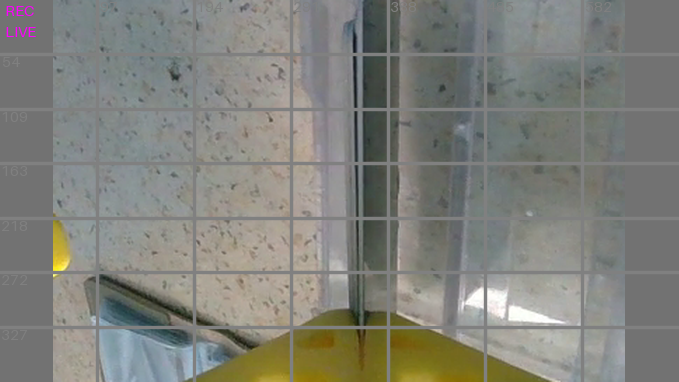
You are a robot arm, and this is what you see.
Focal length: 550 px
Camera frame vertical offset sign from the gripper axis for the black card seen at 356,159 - up
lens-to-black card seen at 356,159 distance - 10 cm
